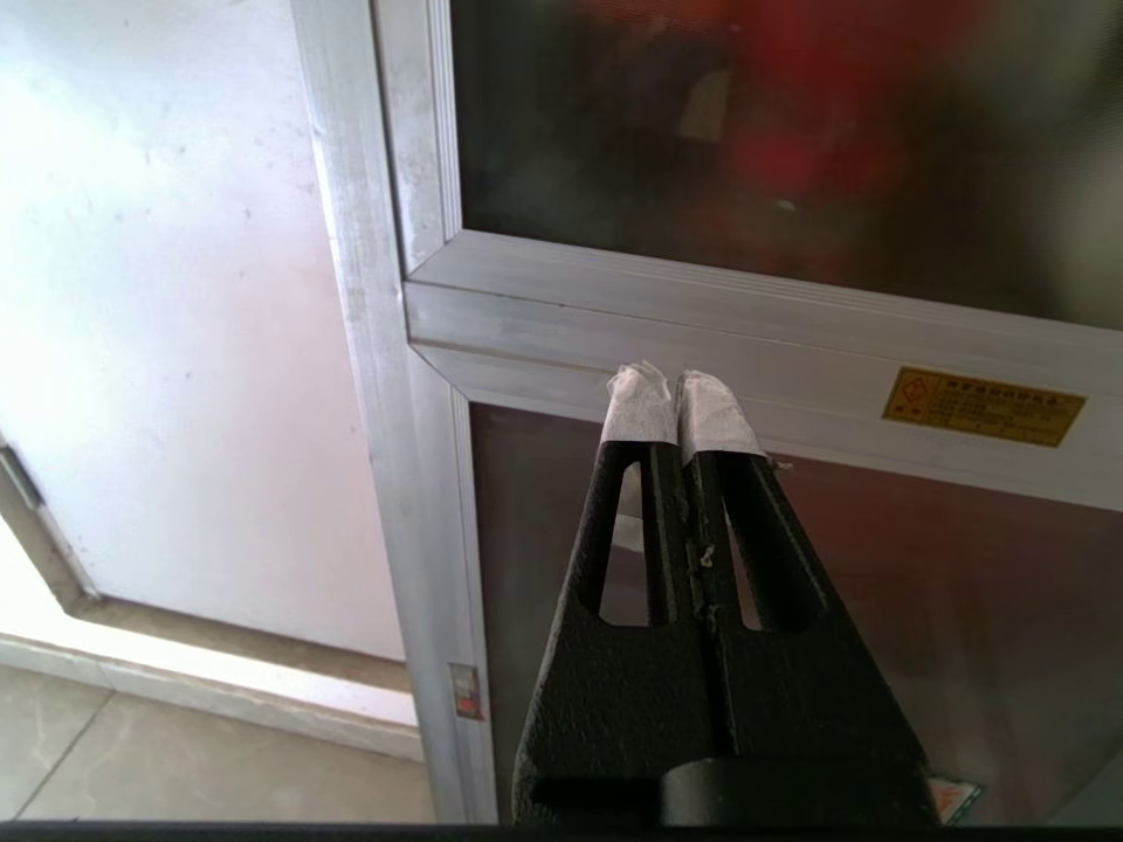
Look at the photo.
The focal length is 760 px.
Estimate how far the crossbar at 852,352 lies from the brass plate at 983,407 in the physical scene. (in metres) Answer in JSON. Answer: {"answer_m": 0.080}
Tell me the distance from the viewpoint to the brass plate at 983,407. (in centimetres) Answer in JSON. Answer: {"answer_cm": 41.4}
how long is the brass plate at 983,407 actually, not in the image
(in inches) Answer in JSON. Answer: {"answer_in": 3.9}
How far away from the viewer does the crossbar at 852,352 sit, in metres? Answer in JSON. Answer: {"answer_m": 0.409}
